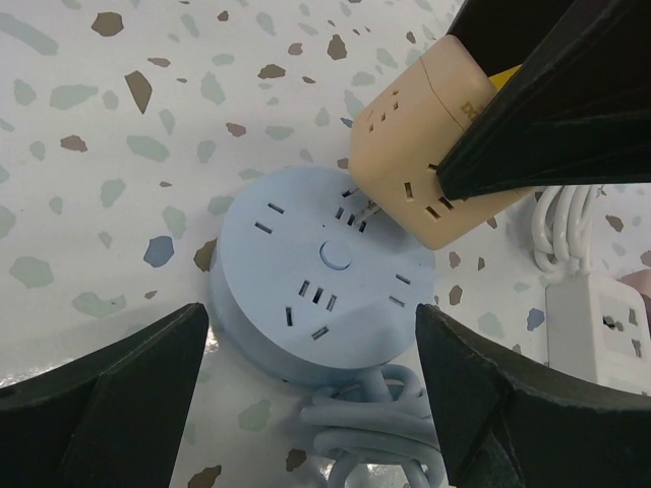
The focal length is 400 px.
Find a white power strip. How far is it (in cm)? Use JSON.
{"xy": [597, 327], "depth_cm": 22.5}
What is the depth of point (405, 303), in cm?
17.5
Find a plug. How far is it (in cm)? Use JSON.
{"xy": [405, 132], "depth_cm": 13.8}
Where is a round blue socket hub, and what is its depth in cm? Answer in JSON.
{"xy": [317, 290], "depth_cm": 16.2}
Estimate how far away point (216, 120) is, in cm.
21.7
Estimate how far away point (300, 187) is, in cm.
18.6
